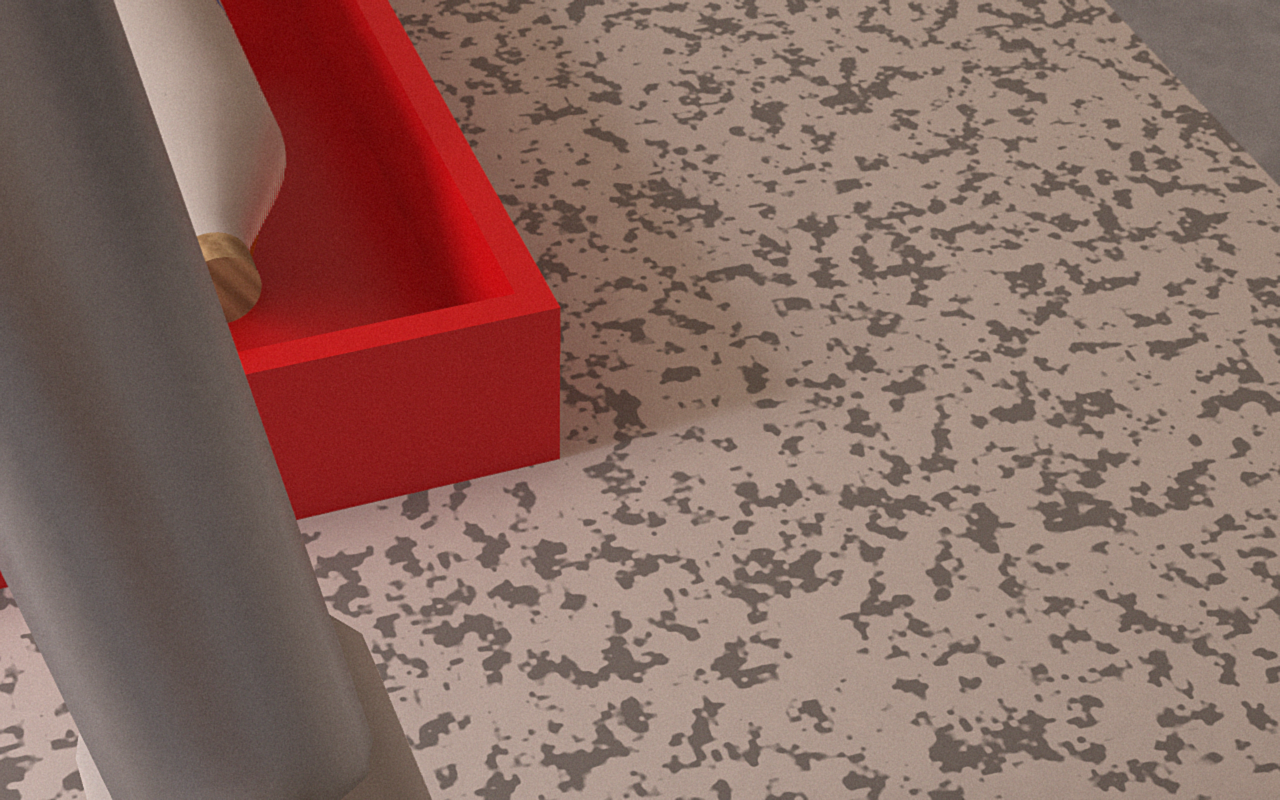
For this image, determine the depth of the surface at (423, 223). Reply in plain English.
The distance from the camera to the surface at (423, 223) comes out to 1.00m.

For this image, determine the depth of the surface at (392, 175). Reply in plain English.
The distance from the camera to the surface at (392, 175) comes out to 1.04m.

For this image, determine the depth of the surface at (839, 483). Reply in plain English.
The distance from the camera to the surface at (839, 483) comes out to 0.92m.

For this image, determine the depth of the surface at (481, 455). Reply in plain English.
The distance from the camera to the surface at (481, 455) comes out to 0.91m.

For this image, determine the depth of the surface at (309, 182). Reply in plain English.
The distance from the camera to the surface at (309, 182) comes out to 1.05m.

